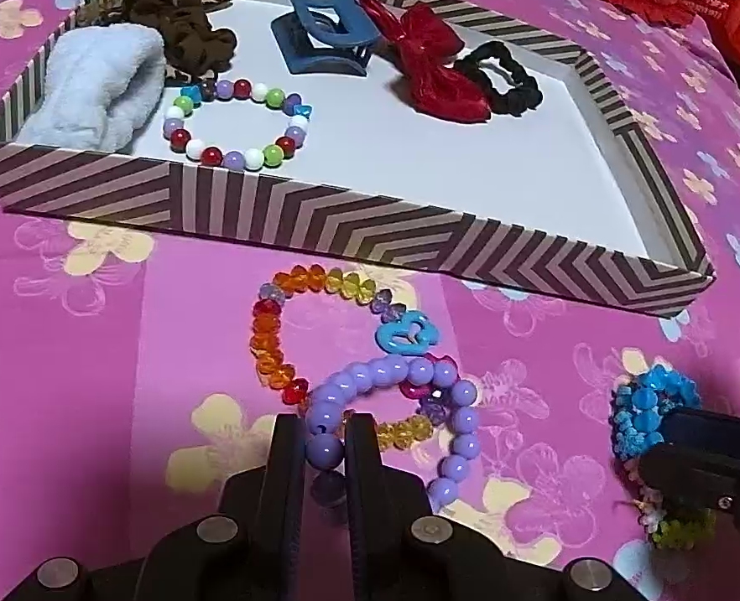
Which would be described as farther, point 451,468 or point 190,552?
point 451,468

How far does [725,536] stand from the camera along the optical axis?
0.588 ft

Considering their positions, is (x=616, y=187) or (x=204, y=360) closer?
(x=204, y=360)

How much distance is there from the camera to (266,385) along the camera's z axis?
0.541ft

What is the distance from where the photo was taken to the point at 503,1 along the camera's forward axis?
1.503ft

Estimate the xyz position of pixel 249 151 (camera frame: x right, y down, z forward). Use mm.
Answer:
(-51, -64, 209)

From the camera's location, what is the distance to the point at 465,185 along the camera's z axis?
25.0 cm

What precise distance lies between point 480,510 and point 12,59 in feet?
1.068

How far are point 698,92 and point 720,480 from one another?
580 mm

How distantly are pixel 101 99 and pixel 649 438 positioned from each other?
0.833ft

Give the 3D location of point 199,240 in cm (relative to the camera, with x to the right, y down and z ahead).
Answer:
(-6.5, -2.3, 18.9)

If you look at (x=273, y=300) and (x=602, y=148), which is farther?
(x=602, y=148)

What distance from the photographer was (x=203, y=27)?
23.9 centimetres

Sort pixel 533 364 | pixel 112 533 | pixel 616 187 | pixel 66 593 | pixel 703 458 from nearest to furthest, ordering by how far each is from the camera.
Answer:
pixel 66 593
pixel 112 533
pixel 703 458
pixel 533 364
pixel 616 187

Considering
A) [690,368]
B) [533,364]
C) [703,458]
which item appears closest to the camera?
[703,458]

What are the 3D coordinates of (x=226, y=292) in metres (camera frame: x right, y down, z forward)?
(-0.051, -0.003, 0.180)

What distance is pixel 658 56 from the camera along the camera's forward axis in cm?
54.4

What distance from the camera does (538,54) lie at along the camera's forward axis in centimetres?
34.7

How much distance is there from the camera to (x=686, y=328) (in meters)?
0.246

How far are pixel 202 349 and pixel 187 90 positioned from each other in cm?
13.3

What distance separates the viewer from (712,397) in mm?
224

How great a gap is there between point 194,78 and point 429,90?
0.128 meters

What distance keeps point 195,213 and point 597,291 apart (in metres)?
0.174
